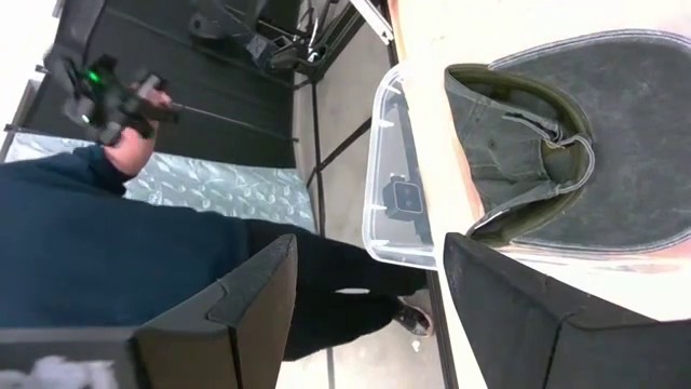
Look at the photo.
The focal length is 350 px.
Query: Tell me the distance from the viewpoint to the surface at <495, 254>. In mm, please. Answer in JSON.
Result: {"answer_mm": 88}
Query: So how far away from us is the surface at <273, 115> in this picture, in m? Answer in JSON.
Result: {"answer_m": 2.921}
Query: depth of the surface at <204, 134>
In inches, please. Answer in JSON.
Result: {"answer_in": 96.4}
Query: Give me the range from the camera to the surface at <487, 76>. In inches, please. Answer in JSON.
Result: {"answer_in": 11.4}
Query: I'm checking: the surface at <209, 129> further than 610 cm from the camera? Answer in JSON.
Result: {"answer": false}
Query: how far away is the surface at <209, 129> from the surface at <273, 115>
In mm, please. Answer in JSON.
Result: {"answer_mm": 595}
